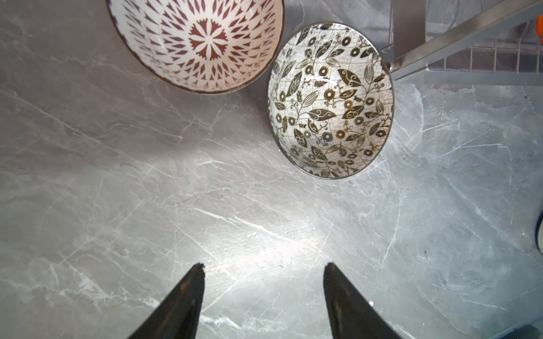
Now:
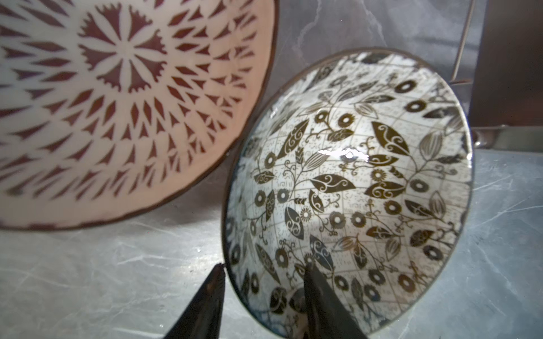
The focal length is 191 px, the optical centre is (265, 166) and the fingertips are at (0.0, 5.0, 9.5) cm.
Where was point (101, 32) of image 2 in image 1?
[198, 32]
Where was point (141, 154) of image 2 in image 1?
[221, 84]
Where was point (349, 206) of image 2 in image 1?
[334, 128]
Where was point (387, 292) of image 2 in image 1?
[357, 159]
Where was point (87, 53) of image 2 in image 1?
[192, 42]
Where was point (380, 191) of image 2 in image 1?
[351, 114]
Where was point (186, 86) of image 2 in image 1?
[238, 55]
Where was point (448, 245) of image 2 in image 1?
[387, 126]
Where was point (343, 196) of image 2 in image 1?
[329, 122]
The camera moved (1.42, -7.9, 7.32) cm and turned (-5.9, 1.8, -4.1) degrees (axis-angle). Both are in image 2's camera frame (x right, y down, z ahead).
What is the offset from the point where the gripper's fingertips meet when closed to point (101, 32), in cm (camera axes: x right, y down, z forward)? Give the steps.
In image 1: (198, 32)
Lens distortion: small
Without the rotation = (198, 32) rotated by (5.9, -1.8, 4.1) degrees = (197, -7)
Shift in x = 197 - 101 = 96 px
Pixels from centre = 197 - 265 = -68 px
Depth = (focal length * move right - pixels from centre * move ahead) / shift = (191 * 1.42 - (-68) * 7.32) / 96 = (271.22 - (-497.76)) / 96 = 768.98 / 96 = 8.0 cm
Right of the camera ≈ -6.9 cm
Down from the camera ≈ -5.3 cm
Offset = (right, down, depth) - fingertips = (-6.9, -5.3, 8.0) - (0.0, 5.0, 9.5) = (-6.9, -10.3, -1.5) cm
Is that point where the fingertips would close? no
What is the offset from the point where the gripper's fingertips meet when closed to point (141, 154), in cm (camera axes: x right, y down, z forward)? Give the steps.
In image 1: (221, 84)
Lens distortion: small, but non-square pixels can throw off triangulation
Estimated depth ≈ 7.8 cm
Right of the camera = (x - centre x) * depth / focal length = (141 - 265) * 7.8 / 191 = -5.1 cm
Down from the camera = (y - centre y) * depth / focal length = (154 - 166) * 7.8 / 191 = -0.5 cm
Offset = (right, down, depth) - fingertips = (-5.1, -0.5, 7.8) - (0.0, 5.0, 9.5) = (-5.1, -5.5, -1.7) cm
Is that point where the fingertips would close? no
